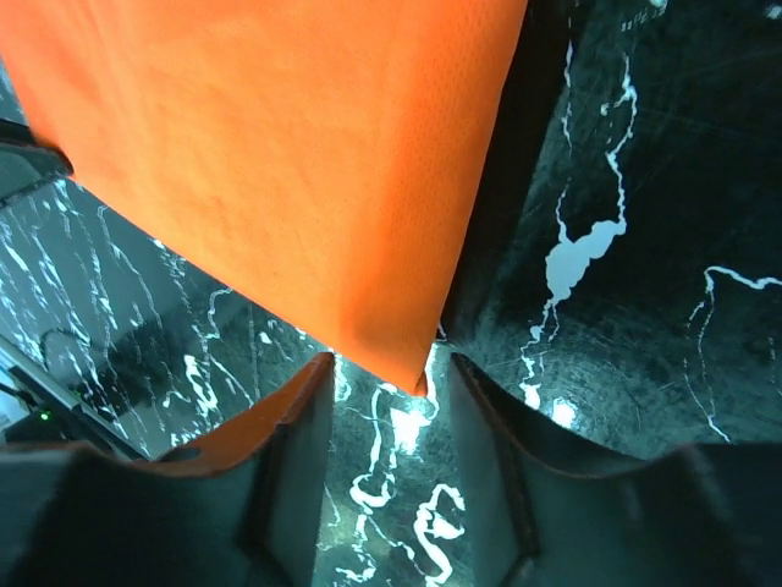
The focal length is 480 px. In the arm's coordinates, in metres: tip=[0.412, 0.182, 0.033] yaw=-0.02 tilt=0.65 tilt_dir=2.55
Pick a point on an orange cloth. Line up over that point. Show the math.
Orange cloth: pixel (297, 143)
Going straight down, the gripper lands at: (399, 352)
Offset right in the picture ~ -0.034 m
Offset up in the picture ~ 0.061 m
Picture right, in the arm's axes = (cos(yaw), sin(yaw)) = (cos(-0.02), sin(-0.02)) = (1.000, -0.020)
Picture up, in the arm's axes = (-sin(yaw), cos(yaw)) = (0.020, 1.000)
Move = offset right * picture right + offset up * picture up = -0.034 * (1.000, -0.020) + 0.061 * (0.020, 1.000) = (-0.033, 0.062) m
Target = tip + move = (0.412, 0.182) + (-0.033, 0.062) = (0.379, 0.244) m
Distance to move = sqrt((-0.033)**2 + 0.062**2) = 0.070 m
Already lined up (within 0.02 m)? 0.070 >= 0.02, so no
